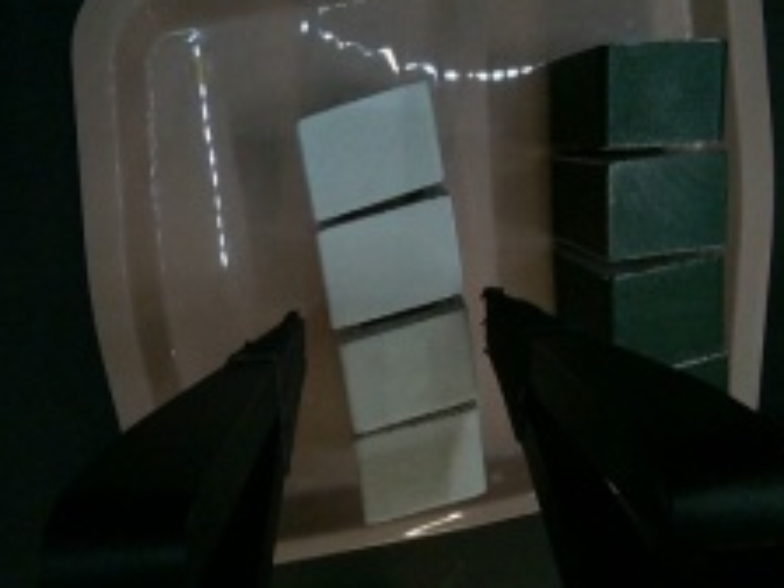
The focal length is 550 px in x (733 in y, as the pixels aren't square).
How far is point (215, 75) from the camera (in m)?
0.167
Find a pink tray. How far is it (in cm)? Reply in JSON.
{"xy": [155, 215], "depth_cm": 17.1}
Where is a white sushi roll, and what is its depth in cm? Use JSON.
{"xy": [386, 299], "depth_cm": 14.1}
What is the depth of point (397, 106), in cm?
13.6
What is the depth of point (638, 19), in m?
0.172
